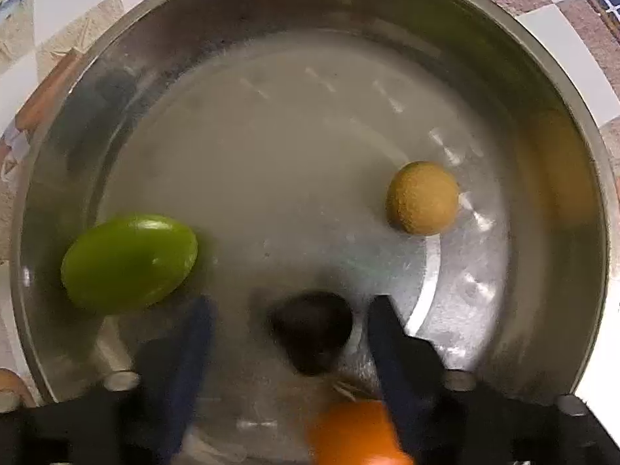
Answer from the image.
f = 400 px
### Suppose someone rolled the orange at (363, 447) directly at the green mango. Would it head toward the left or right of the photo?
left

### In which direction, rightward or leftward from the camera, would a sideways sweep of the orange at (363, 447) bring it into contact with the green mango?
leftward

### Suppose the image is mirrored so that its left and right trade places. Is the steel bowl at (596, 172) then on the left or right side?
left

